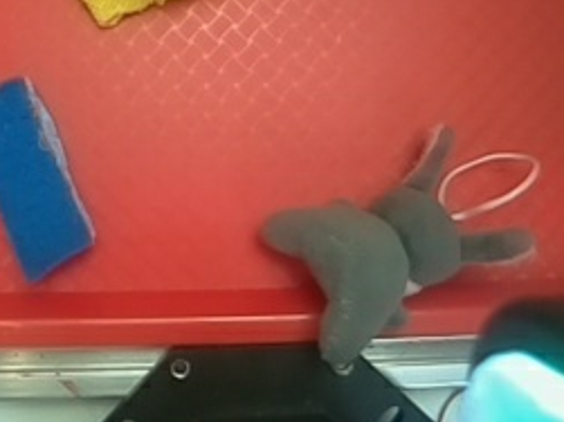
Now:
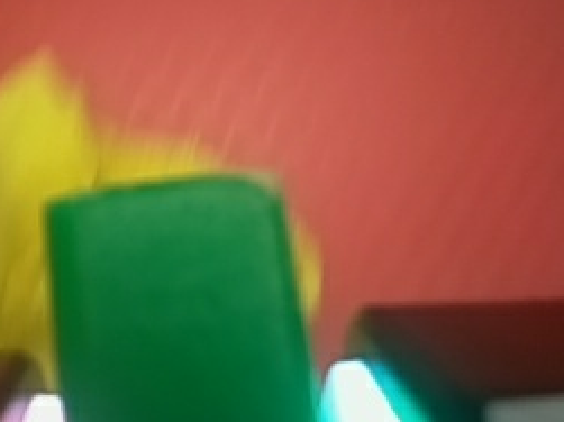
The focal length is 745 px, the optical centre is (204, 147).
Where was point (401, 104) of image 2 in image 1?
out of view
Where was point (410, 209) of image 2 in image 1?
out of view
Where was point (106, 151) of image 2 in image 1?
out of view
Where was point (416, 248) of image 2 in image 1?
out of view
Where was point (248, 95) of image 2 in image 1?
out of view
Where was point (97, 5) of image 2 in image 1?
out of view
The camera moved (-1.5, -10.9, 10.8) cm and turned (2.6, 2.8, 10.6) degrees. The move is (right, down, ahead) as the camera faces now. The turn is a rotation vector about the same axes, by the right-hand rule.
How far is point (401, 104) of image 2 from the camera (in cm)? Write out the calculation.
Same point in image 1: out of view, so can't triangulate
Depth by eye ≈ 20.2 cm
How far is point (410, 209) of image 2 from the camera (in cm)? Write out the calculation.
Same point in image 1: out of view, so can't triangulate
Depth by eye ≈ 19.8 cm
